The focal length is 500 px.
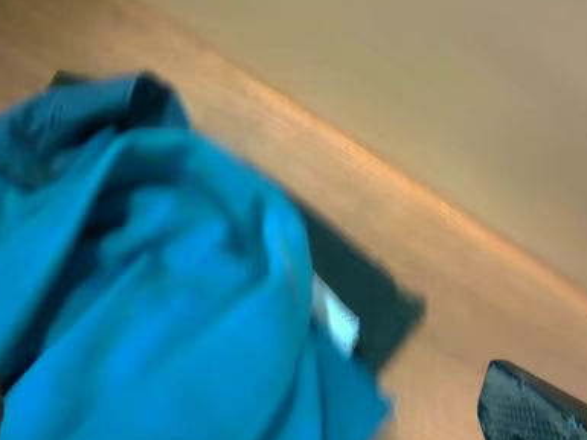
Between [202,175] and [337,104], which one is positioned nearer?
[202,175]

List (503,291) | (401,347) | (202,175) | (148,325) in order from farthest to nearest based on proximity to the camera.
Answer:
(503,291), (401,347), (202,175), (148,325)

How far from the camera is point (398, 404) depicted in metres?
0.326

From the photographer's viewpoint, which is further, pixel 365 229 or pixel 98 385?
pixel 365 229

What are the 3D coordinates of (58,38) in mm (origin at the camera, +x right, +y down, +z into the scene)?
(-204, -158, 408)

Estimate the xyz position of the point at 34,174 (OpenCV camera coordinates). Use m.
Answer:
(-0.147, -0.026, 0.266)

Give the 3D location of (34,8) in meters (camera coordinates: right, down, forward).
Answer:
(-0.233, -0.191, 0.418)

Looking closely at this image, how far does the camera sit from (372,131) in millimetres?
380

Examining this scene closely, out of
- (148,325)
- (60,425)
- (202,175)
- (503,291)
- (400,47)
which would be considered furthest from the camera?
(503,291)

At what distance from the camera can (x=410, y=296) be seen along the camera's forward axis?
0.342 meters

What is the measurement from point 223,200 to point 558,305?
0.878 feet

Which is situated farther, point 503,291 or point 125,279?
point 503,291

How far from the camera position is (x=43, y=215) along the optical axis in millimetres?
212

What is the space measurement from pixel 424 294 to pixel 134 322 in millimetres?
228

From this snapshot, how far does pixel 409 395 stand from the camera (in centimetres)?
32.9

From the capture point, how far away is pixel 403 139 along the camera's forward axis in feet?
1.207

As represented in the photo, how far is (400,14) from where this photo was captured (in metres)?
0.285

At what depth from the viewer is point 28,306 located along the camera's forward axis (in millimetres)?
188

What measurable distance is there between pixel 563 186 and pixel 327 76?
169 millimetres

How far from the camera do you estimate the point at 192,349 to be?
188 millimetres

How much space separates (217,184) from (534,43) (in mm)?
171

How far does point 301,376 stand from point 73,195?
128 millimetres

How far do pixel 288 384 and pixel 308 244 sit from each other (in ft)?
0.495
